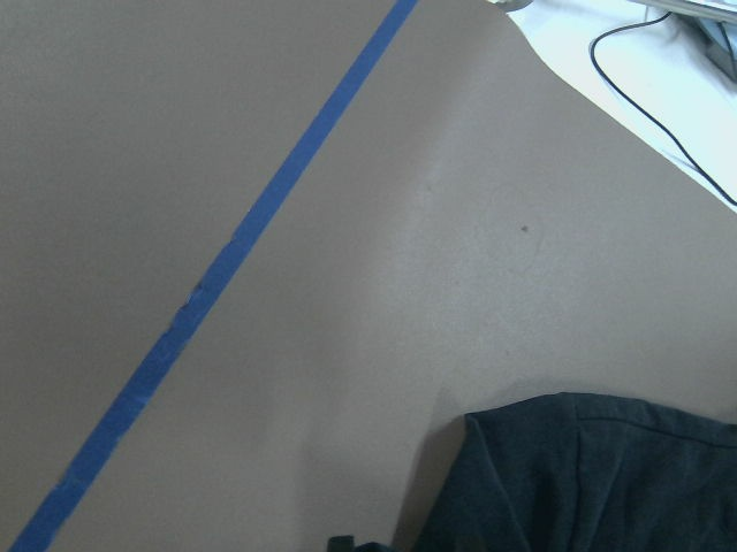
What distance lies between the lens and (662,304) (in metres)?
0.31

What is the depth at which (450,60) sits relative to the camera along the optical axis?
0.31 meters

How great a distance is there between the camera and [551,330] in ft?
0.92

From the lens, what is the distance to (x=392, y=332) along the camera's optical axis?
0.24m

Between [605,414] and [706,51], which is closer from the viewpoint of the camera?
[605,414]

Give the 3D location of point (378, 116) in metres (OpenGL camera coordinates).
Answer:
(0.005, 0.085, -0.279)

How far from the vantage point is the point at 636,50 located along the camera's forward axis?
559mm

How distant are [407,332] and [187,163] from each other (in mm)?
124

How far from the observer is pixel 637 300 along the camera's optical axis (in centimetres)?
30.7

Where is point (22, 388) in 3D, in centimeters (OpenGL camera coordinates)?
(-12.2, -3.8, -18.7)

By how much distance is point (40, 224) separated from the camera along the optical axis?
0.674 feet

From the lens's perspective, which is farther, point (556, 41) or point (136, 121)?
point (556, 41)

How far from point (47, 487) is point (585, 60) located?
550 mm

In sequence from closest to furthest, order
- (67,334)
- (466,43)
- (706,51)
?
(67,334), (466,43), (706,51)

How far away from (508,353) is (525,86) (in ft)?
0.55

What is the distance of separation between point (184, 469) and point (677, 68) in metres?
0.63

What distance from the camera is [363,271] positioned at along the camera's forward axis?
249mm

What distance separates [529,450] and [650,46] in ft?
1.68

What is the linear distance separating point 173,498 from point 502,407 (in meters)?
0.15

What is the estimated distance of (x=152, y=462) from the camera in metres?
0.20

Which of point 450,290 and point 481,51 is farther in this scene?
point 481,51

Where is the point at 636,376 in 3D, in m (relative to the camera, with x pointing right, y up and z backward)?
(0.145, -0.053, -0.291)

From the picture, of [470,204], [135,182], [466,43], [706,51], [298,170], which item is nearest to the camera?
[135,182]
